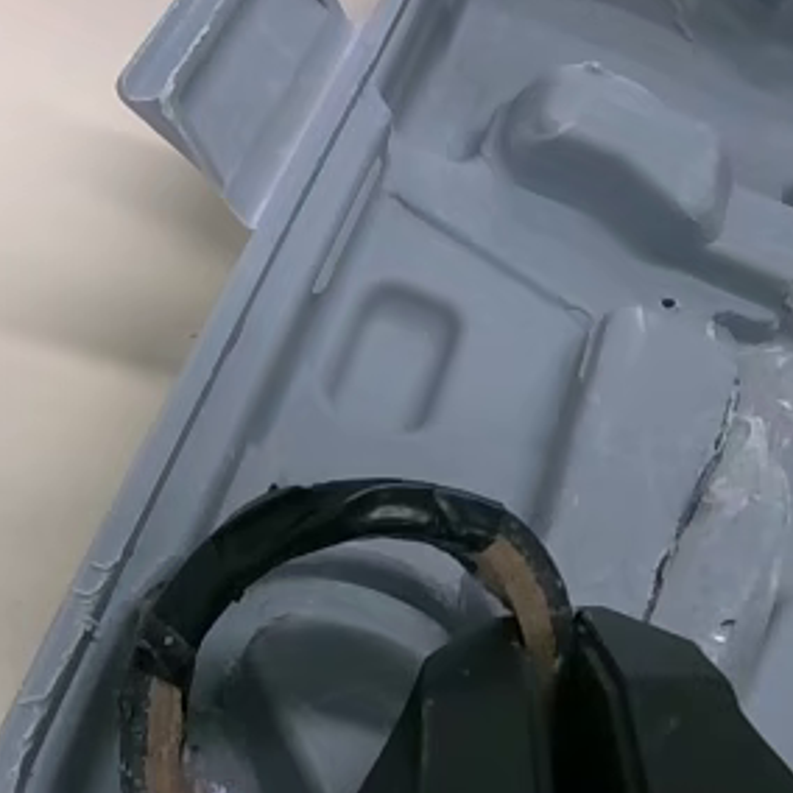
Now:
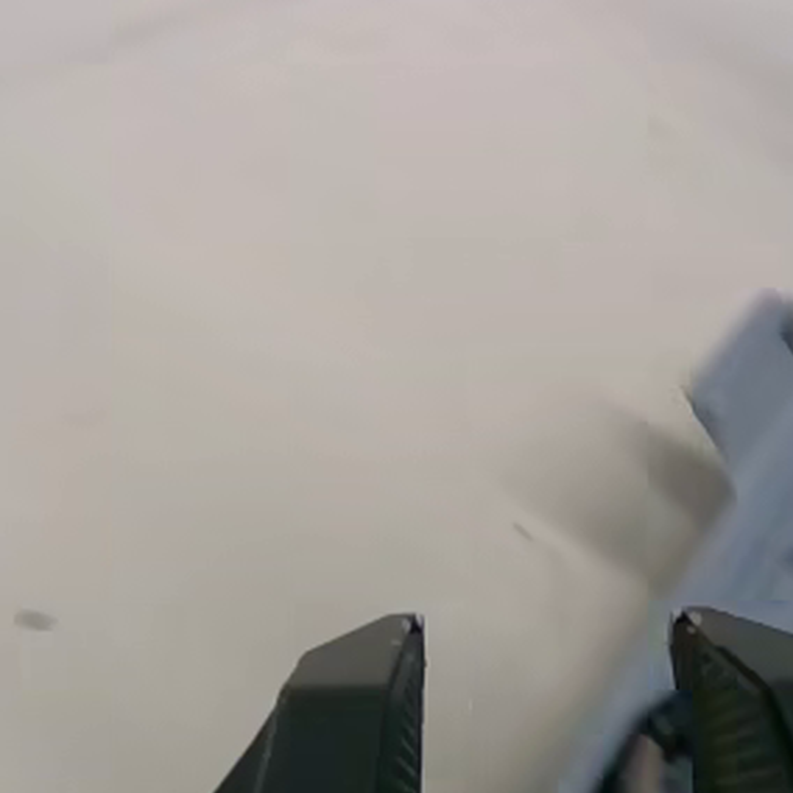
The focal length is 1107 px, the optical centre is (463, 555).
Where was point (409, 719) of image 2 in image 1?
on the gripper
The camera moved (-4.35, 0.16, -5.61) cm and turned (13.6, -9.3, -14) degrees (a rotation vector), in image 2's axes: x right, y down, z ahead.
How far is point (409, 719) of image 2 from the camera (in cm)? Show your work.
Match in image 1: it moves with the camera, so can't triangulate
Estimated depth ~ 8.4 cm
